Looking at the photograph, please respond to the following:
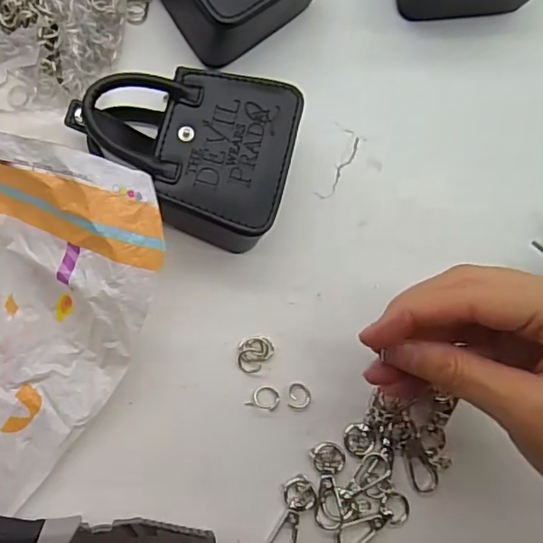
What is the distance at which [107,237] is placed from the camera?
0.221 metres

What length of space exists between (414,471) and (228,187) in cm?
16.7

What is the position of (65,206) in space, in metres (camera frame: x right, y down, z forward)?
(-0.086, -0.027, 0.216)

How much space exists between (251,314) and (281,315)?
0.051 feet

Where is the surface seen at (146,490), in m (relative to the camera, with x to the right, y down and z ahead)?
(-0.060, 0.106, 0.248)

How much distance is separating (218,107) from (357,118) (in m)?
0.090

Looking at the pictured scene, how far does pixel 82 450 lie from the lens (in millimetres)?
241

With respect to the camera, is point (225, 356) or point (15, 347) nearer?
point (15, 347)

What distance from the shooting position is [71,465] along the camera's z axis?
0.237 meters

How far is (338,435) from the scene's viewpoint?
0.276m

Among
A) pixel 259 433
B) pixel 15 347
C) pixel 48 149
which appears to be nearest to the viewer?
pixel 48 149

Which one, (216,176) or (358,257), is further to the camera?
(358,257)

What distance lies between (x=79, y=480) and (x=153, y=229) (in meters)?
0.123

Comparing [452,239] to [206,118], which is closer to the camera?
[206,118]

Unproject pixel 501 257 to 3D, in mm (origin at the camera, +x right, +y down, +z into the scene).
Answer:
(118, -6, 319)

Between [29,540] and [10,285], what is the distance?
0.387ft

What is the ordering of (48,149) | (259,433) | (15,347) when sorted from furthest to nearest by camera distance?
(259,433) > (15,347) > (48,149)

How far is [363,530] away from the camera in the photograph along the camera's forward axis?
26.8cm

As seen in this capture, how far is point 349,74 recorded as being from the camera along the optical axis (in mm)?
321

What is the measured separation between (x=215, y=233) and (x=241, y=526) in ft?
0.476

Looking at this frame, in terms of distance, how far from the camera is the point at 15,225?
22.9 centimetres

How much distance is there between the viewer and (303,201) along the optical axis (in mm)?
295

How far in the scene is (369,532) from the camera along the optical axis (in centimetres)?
26.8
